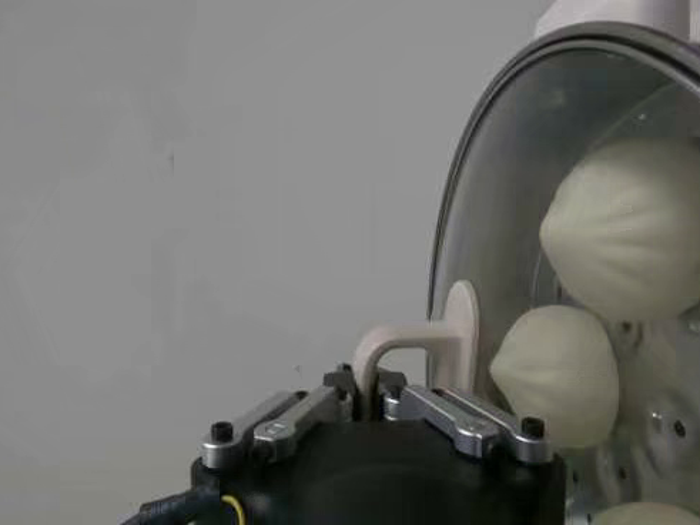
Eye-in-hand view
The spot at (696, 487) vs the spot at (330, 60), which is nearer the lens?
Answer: spot at (696, 487)
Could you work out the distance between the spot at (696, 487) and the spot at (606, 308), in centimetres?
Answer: 7.7
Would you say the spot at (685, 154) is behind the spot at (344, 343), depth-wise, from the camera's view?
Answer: No.
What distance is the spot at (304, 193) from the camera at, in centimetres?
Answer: 50.1
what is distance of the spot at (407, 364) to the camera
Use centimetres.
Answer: 51.7
